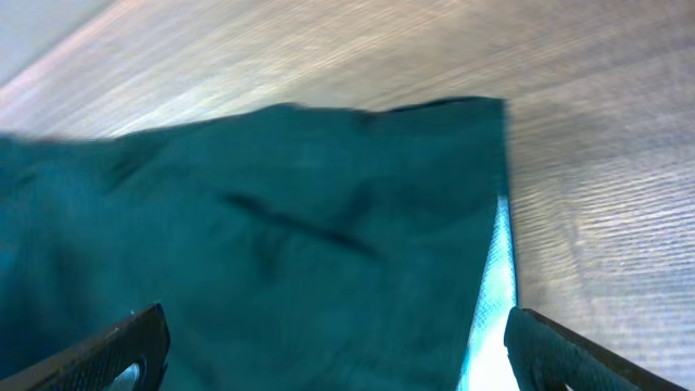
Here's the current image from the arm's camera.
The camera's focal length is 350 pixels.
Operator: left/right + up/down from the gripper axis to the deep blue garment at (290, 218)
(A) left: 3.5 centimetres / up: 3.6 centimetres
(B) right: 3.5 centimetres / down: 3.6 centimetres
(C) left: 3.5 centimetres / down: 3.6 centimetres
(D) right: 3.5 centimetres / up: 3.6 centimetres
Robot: C
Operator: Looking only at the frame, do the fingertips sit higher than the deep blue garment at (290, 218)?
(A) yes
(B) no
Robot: B
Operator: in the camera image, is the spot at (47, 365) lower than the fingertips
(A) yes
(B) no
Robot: A
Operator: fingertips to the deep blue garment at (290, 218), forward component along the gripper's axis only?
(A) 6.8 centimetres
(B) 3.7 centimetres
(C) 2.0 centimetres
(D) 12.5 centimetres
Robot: D
